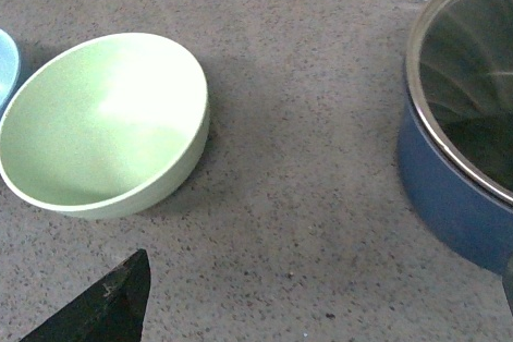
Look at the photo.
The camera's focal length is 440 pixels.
The width of the green bowl is 13.5 centimetres.
From the lens, the green bowl is about 33.1 centimetres away.
